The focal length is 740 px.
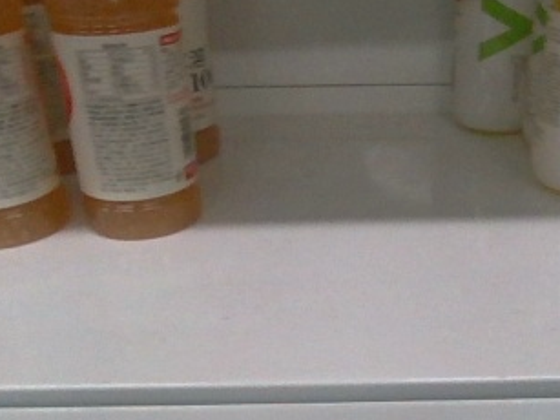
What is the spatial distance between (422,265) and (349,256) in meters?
0.037

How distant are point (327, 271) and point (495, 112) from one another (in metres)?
0.218

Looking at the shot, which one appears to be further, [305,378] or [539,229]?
[539,229]

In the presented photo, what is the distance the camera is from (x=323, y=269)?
354 mm

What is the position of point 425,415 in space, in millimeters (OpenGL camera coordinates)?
(54, -76, -263)

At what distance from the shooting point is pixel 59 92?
392 millimetres

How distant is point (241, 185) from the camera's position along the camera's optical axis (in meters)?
0.458

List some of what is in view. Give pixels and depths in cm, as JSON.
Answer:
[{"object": "tea bottles", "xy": [20, 52], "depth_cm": 37.2}]

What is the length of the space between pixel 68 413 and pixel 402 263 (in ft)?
0.551

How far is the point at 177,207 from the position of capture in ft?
1.292

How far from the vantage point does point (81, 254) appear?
0.381 m

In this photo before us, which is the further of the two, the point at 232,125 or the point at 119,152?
the point at 232,125

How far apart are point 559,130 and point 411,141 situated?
0.420 ft

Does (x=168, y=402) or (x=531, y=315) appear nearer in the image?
(x=168, y=402)

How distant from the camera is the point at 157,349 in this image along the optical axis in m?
0.300

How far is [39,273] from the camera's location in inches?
14.43

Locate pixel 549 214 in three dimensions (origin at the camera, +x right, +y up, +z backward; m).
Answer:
(0.148, -0.002, -0.396)

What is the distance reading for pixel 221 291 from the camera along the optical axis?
340 millimetres
